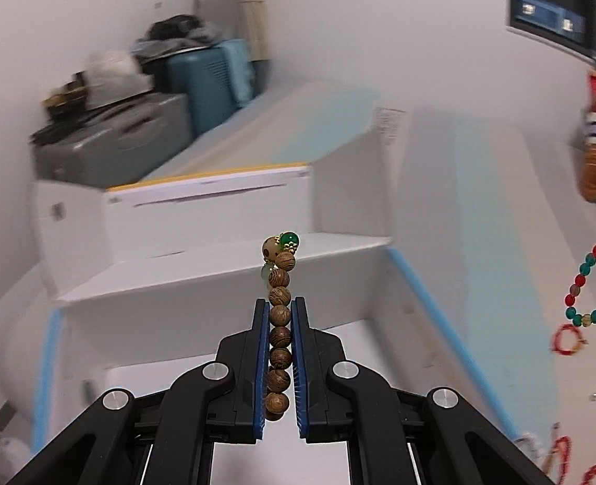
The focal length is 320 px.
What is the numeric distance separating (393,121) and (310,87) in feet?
1.28

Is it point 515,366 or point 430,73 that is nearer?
point 515,366

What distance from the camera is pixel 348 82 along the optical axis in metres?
1.17

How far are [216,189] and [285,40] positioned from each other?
992 mm

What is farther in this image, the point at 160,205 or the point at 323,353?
the point at 160,205

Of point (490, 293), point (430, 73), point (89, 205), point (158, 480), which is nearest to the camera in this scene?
point (158, 480)

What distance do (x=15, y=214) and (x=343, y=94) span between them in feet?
3.89

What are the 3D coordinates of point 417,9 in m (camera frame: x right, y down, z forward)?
(0.463, -0.860, 0.905)

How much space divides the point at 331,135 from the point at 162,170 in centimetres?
48.3

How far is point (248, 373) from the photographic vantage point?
0.259 feet

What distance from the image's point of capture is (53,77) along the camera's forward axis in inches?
24.61

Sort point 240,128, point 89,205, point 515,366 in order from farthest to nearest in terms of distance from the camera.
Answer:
1. point 240,128
2. point 89,205
3. point 515,366

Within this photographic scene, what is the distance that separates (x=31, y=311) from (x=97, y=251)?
150mm

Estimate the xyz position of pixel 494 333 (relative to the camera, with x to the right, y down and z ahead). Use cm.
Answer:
(26.7, 12.4, 36.3)

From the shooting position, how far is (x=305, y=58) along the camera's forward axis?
1162mm

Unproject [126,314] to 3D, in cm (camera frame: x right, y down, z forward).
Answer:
(-16.2, 6.9, 26.9)

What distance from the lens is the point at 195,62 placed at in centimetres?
85.0

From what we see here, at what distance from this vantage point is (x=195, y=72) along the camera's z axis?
0.86 m

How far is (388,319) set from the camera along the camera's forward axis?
33.5cm

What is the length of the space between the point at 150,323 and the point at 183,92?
0.84 metres

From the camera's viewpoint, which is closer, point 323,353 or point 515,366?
point 323,353

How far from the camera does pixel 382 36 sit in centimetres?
101.2

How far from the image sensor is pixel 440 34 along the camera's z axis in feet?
3.06
